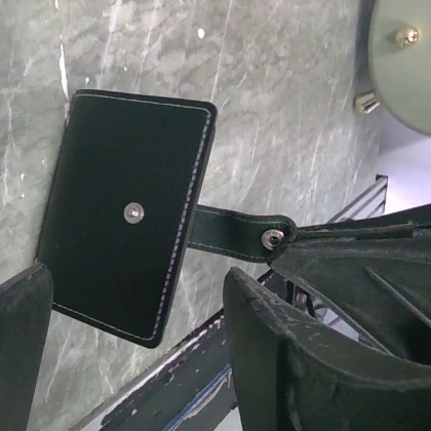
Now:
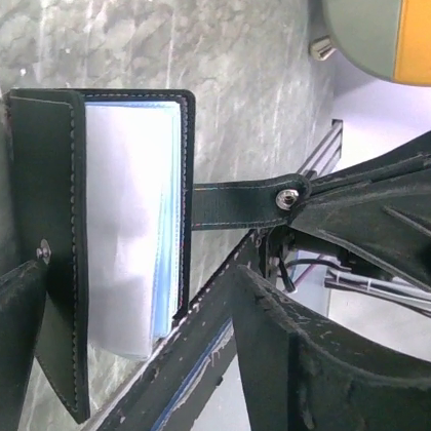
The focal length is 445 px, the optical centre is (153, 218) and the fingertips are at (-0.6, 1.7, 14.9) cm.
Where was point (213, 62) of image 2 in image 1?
[255, 98]
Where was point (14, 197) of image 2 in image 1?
[66, 180]
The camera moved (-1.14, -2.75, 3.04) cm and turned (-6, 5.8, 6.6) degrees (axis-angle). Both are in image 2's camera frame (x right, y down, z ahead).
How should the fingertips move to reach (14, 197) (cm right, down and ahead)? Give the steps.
Match in image 1: (66, 180)
Lens distortion: small
Corrected for the turn = (66, 180) rotated by (6, -5.8, -6.6) degrees = (10, 144)
Parallax in y = 144 − 197 = -53 px
Pixels from centre = 144 − 218 = -74 px
Depth = (focal length × move down − pixels from centre × move ahead) / parallax = (445 × (-2.75) − (-74) × 3.04) / (-53) = (-1223.75 − (-224.96)) / (-53) = -998.79 / (-53) = 18.8 cm
Right of the camera = (x − centre x) × depth / focal length = (14 − 153) × 18.8 / 445 = -5.9 cm
Down from the camera = (y − centre y) × depth / focal length = (197 − 218) × 18.8 / 445 = -0.9 cm
Offset = (right, down, depth) − fingertips = (-5.9, -0.9, 18.8) − (-0.6, 1.7, 14.9) = (-5.3, -2.6, 3.9) cm
Is that point where the fingertips would close? no
